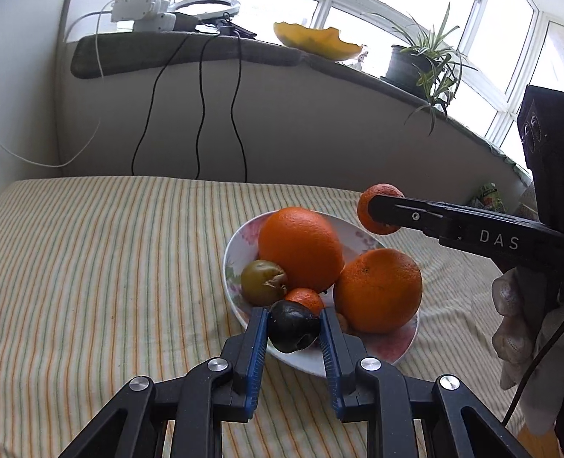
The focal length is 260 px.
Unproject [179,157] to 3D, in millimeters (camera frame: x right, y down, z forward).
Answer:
(-192, -135, 454)

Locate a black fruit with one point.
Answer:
(293, 326)

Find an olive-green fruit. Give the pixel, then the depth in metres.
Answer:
(263, 282), 0.173 metres

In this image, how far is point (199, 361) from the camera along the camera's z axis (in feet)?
0.522

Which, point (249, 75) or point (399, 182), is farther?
point (399, 182)

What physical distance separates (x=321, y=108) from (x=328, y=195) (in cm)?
20.2

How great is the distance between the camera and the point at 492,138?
155.3cm

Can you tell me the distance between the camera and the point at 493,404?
6.32 inches

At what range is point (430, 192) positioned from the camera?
2.259ft

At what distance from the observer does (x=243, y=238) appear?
228mm

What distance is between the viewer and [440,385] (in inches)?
2.29

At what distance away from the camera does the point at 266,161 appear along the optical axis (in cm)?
52.4

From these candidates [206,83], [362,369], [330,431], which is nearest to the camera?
[362,369]

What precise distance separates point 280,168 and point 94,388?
49.9cm

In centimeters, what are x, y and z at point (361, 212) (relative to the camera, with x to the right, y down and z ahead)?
(5.8, -1.3, 18.4)

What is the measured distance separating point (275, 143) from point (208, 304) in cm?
38.0

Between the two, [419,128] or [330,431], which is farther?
[419,128]

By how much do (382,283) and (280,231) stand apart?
0.085m

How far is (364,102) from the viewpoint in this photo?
477 millimetres
